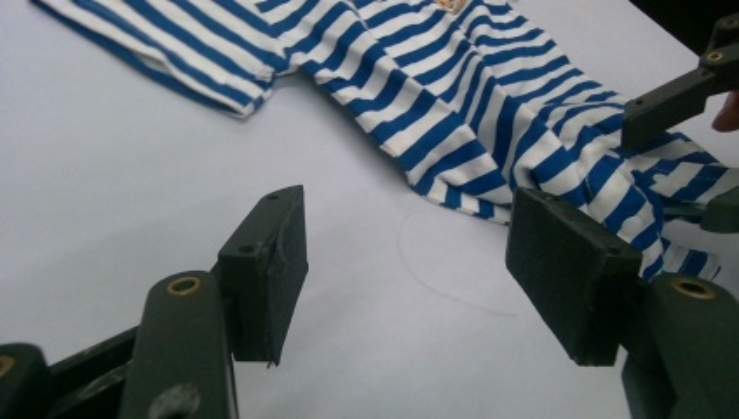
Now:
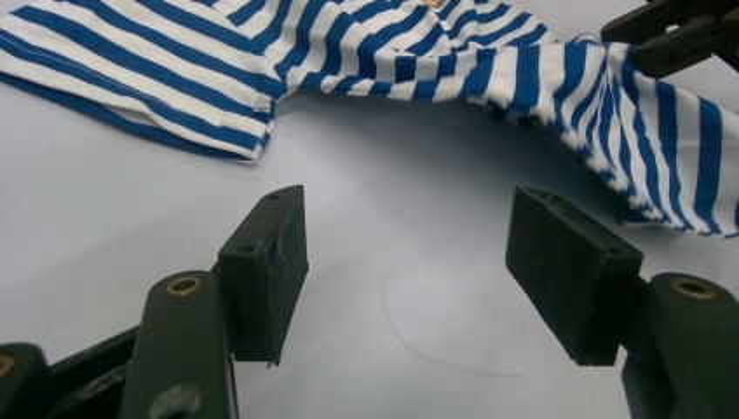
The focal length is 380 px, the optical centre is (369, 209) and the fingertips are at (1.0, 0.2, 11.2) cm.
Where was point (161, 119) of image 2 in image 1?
[175, 69]
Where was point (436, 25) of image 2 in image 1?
[451, 27]
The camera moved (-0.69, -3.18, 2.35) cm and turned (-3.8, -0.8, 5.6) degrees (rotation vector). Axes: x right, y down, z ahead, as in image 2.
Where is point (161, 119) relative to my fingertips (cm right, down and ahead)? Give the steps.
Same point in image 1: (175, 69)
Lens distortion: small
Without the rotation = (175, 69) rotated by (3.8, 0.8, -5.6) degrees = (163, 61)
Parallax in y = 61 - 119 = -58 px
Pixels from centre = 61 - 209 = -148 px
Depth = (focal length · move down - pixels from centre · move ahead) / parallax = (380 · (-3.18) - (-148) · 2.35) / (-58) = (-1208.4 - (-347.8)) / (-58) = -860.6 / (-58) = 14.8 cm
Right of the camera = (x - centre x) · depth / focal length = (161 - 369) · 14.8 / 380 = -8.1 cm
Down from the camera = (y - centre y) · depth / focal length = (119 - 209) · 14.8 / 380 = -3.5 cm
From the fingertips = (right, down, depth) - fingertips = (-8.1, -3.5, 14.8) - (1.0, 0.2, 11.2) = (-9.1, -3.7, 3.6) cm
Would closing now pinch that exact spot? no
